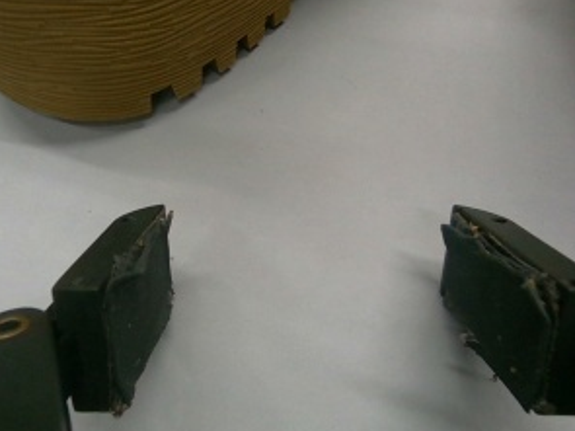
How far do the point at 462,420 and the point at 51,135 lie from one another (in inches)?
5.42

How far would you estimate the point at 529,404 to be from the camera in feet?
0.220

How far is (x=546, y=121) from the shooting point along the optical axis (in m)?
0.141

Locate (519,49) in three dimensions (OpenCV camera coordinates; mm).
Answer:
(87, -63, 162)

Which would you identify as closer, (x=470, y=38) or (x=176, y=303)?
(x=176, y=303)

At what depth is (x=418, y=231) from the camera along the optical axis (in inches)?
4.58

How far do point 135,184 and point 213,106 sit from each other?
3.8 centimetres

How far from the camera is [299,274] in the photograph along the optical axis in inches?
4.26

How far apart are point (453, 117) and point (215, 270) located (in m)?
0.092

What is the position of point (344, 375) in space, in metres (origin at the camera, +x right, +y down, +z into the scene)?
(0.012, 0.036, 0.095)

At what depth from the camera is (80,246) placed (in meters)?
0.110

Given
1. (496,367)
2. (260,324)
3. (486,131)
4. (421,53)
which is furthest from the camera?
(421,53)

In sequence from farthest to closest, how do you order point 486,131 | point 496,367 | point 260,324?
point 486,131 → point 260,324 → point 496,367

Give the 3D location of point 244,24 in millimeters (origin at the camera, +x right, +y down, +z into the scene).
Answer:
(-15, -65, 142)

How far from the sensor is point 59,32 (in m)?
0.104

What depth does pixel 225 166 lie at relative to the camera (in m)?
0.127

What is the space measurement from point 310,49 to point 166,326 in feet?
0.370

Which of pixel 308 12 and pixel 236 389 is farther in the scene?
pixel 308 12

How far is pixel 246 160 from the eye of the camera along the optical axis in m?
0.128

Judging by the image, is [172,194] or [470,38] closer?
[172,194]

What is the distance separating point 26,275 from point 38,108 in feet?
0.171

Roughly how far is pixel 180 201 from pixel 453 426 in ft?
0.282

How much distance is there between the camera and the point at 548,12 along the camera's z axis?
0.176 meters
